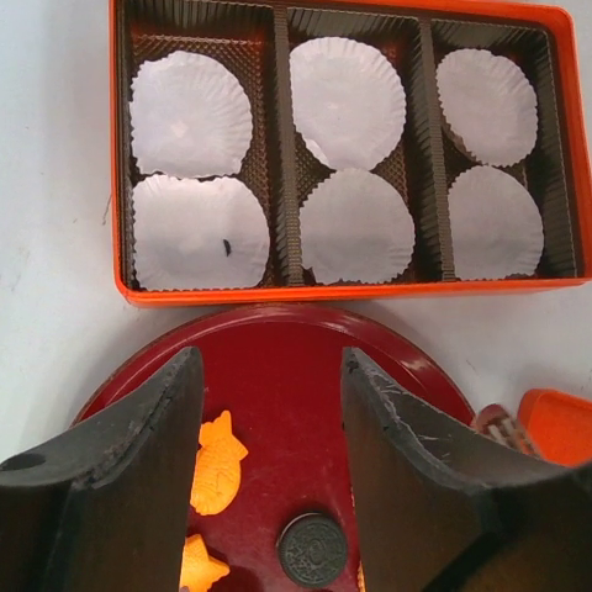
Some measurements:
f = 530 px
Input: Suppose the robot picks up the fish cookie at (217, 463), then the dark cookie at (311, 548). Which way does its hand move between the picks, left or right?
Output: right
Input: In standard image pixel coordinates, would the check x(the fish cookie at (217, 463)) < x(the dark cookie at (311, 548)) pass?
Output: yes
